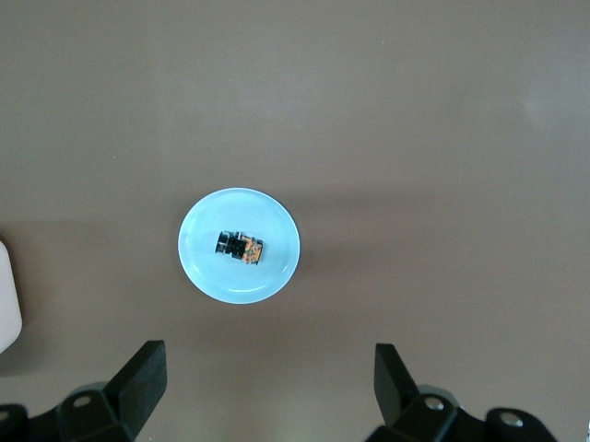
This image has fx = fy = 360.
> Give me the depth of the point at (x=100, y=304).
About 0.573 m
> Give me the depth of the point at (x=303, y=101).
About 0.521 m
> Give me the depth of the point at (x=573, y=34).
About 0.518 m
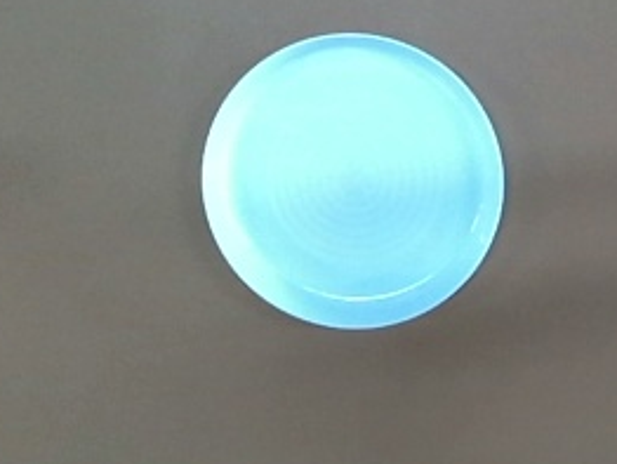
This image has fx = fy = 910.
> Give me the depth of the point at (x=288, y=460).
About 0.632 m
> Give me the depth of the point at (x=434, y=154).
About 0.563 m
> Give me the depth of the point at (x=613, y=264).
About 0.568 m
